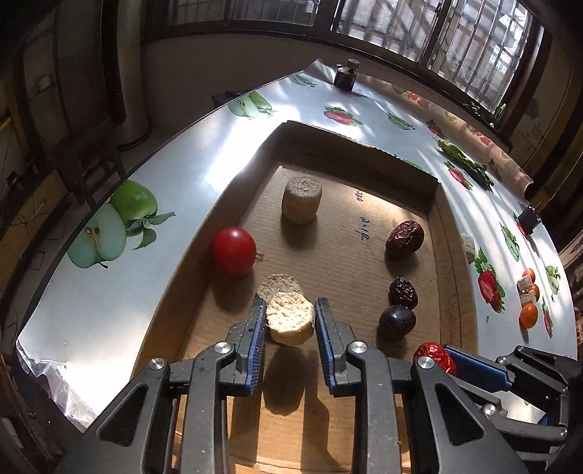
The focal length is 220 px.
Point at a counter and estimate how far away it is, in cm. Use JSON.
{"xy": [175, 204], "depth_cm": 17.6}
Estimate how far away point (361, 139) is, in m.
0.315
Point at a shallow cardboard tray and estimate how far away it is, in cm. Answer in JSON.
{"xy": [452, 255], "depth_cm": 17.7}
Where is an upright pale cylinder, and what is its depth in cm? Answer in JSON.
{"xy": [301, 199], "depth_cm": 16.6}
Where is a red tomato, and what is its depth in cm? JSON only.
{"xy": [234, 251], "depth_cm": 13.4}
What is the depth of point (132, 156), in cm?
127.4
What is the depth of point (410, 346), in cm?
14.2
